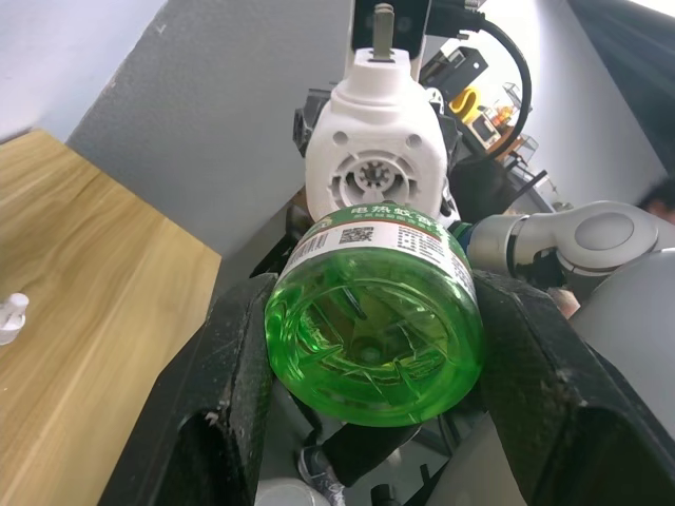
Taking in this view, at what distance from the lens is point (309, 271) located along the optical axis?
8.0 cm

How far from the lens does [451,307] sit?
0.08m

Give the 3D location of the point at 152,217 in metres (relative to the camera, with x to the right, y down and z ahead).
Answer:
(-0.251, -0.045, 0.567)

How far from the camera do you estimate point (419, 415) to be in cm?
8.7

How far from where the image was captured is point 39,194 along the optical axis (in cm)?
43.7

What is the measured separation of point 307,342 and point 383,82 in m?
0.09

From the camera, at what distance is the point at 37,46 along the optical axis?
0.38m

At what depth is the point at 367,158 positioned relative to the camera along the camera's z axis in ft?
0.48

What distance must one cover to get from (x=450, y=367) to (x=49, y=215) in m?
0.47

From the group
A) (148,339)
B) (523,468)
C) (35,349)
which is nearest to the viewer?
(523,468)

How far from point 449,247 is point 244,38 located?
692 millimetres

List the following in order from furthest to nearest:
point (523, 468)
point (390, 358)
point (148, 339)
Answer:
1. point (148, 339)
2. point (390, 358)
3. point (523, 468)

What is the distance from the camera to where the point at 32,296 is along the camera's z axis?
0.35 m

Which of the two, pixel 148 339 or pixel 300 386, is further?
pixel 148 339

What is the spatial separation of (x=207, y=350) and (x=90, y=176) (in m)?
0.56

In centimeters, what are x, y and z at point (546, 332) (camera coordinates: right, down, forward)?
(3.3, 1.3, 6.6)

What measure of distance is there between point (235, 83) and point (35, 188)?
1.224 ft

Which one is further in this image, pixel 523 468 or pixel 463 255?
pixel 463 255

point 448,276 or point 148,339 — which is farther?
point 148,339

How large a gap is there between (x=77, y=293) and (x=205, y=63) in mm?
452

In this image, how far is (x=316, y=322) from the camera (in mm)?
86

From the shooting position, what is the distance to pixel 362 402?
9.0 cm

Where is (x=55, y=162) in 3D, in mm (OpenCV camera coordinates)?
(-334, -104, 493)
